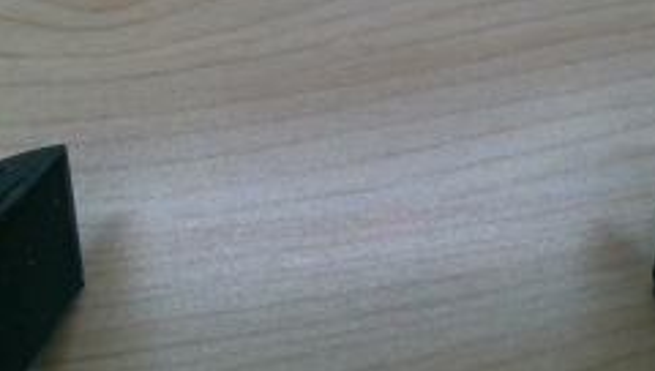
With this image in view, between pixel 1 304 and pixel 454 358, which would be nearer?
pixel 1 304

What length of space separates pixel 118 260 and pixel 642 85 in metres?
0.10

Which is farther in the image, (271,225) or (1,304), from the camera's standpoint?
(271,225)

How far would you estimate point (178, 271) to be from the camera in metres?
0.10

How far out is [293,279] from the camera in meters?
0.10

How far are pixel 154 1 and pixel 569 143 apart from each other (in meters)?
0.09

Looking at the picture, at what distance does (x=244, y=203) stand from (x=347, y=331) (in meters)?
0.03

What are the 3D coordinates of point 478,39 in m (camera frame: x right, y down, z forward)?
(0.030, -0.029, 0.116)

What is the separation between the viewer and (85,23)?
0.376 ft

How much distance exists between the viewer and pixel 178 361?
0.09 metres

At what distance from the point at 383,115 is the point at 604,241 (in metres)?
0.04

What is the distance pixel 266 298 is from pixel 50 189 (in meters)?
0.04

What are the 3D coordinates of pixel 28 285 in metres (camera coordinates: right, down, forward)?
(-0.037, 0.012, 0.073)

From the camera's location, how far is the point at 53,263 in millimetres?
78

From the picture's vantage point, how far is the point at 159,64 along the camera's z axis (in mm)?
112

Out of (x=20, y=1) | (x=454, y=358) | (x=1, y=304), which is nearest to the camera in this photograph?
(x=1, y=304)

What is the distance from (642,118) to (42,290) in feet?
0.34

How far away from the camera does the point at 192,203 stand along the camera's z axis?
0.10 metres

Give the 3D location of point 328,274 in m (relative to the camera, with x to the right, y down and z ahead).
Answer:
(0.000, 0.014, 0.098)

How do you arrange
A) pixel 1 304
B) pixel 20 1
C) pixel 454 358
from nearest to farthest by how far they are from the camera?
1. pixel 1 304
2. pixel 454 358
3. pixel 20 1

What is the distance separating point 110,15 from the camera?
11.6cm

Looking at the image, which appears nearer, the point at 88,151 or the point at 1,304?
the point at 1,304

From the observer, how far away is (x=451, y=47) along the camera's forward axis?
0.12 m
